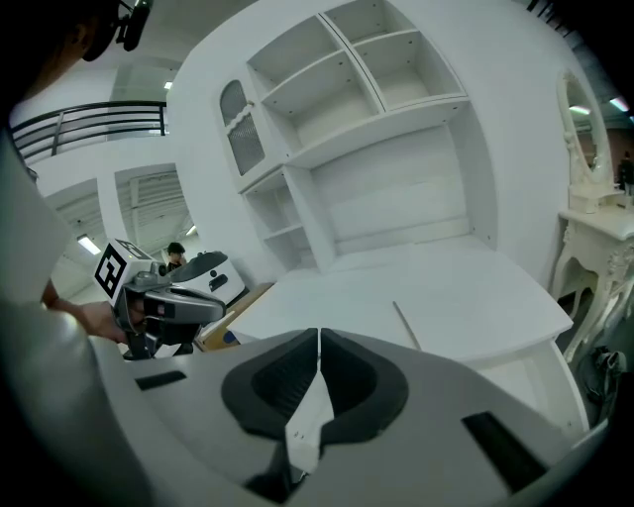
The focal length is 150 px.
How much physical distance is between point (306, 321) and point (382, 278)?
29.1 centimetres

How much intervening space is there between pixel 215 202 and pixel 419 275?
1564 mm

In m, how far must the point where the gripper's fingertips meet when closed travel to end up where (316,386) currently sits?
0.307

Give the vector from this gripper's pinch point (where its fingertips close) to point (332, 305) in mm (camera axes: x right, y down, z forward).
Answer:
(51, 108, 348)

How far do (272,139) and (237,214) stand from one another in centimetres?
78.1

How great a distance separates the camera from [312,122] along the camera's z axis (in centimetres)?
62.1

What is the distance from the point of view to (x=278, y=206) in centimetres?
87.6

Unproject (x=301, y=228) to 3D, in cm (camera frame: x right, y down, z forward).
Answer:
(-10.1, -15.7, 88.7)

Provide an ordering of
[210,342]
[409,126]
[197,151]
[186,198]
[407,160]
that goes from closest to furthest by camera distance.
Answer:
[409,126], [407,160], [210,342], [197,151], [186,198]

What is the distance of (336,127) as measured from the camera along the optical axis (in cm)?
59.5

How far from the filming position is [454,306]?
26.5 centimetres

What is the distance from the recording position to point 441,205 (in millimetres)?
549

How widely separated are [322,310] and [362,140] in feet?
2.167

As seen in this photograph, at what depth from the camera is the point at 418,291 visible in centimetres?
36.3

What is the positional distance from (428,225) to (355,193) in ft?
1.259

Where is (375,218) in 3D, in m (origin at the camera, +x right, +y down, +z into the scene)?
(0.287, -0.179, 0.707)

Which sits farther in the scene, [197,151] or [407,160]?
[197,151]

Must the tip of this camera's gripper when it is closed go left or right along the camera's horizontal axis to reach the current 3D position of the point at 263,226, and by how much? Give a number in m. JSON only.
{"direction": "left", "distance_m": 0.286}

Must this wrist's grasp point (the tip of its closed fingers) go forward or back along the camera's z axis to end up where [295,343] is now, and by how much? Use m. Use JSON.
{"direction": "back", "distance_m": 0.020}

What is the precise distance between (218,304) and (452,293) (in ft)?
1.616

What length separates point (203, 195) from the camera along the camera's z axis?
4.008 feet

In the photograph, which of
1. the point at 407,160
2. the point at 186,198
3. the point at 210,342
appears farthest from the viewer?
the point at 186,198

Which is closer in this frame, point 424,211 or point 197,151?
point 424,211

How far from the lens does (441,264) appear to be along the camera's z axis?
42.2 cm

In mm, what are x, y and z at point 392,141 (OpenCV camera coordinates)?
(332, -506, 533)

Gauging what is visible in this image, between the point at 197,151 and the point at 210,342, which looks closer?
the point at 210,342

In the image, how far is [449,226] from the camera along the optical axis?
1.818 ft
